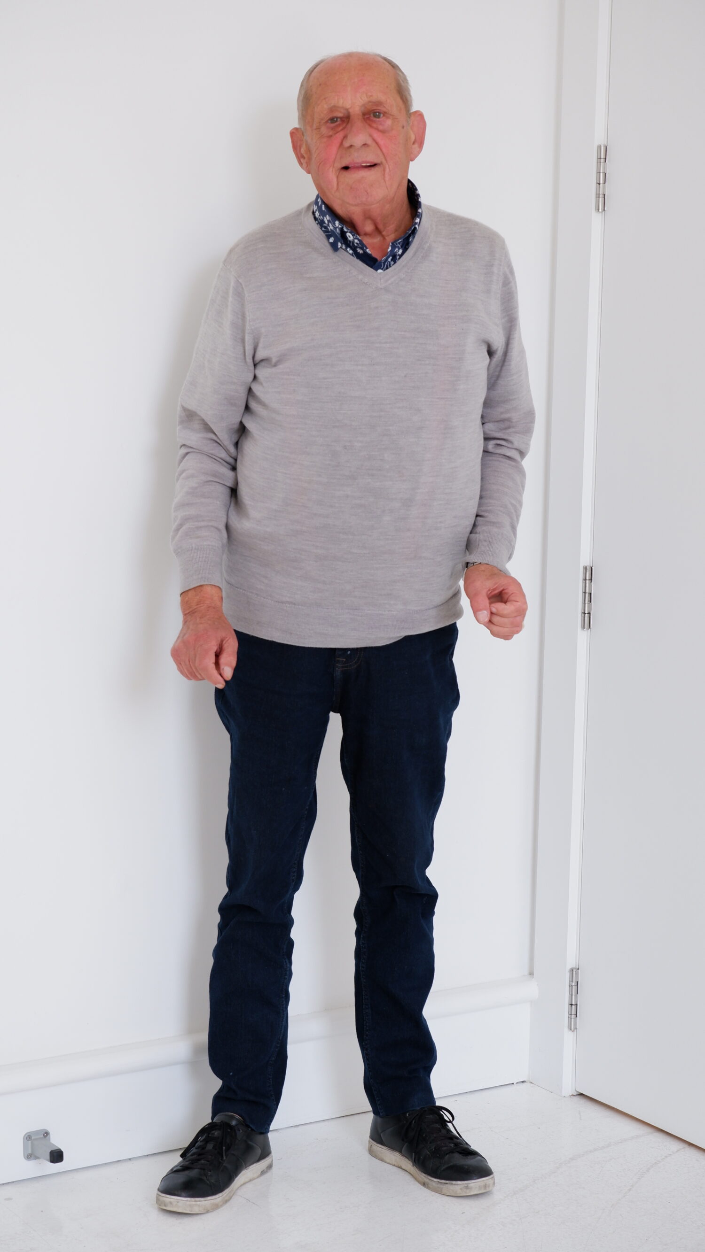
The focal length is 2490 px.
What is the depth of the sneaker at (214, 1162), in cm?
384.9
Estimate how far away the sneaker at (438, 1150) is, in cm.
393.6
